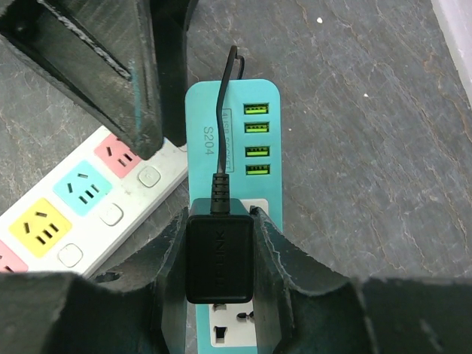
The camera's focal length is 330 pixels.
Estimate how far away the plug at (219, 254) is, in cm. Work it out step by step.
Real size ≈ 3.3 cm
Opposite edges: (219, 214), (219, 303)
Size in the image = 303 - 214 = 89 px
Depth = focal length * real size / size in the image = 330 * 3.3 / 89 = 12.2 cm
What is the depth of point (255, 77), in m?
0.330
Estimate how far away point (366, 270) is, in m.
0.305
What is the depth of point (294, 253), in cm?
9.1
